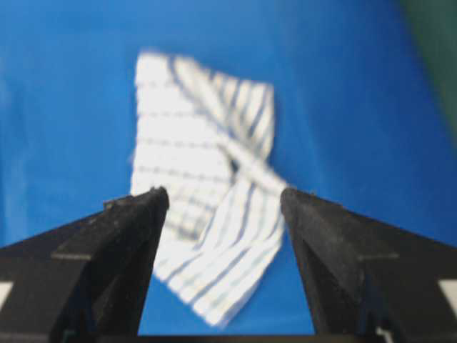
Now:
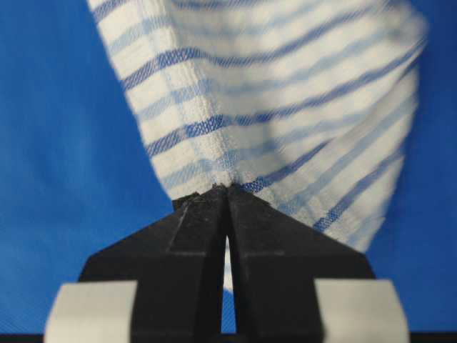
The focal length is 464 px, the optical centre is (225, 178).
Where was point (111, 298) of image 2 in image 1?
moved
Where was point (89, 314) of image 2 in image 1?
moved
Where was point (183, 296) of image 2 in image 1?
on the gripper
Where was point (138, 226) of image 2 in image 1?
on the gripper
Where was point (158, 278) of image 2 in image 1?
on the gripper
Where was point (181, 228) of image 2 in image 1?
on the gripper
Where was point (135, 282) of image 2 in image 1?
on the gripper
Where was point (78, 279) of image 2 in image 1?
on the gripper
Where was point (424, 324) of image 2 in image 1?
on the gripper
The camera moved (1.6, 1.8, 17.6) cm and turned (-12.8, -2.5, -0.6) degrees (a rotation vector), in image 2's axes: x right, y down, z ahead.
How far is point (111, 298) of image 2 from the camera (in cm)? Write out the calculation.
Match in image 1: it moved, so can't triangulate
Depth ≈ 7.8 cm
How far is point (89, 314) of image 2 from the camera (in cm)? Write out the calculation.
Match in image 1: it moved, so can't triangulate
Depth ≈ 7.7 cm
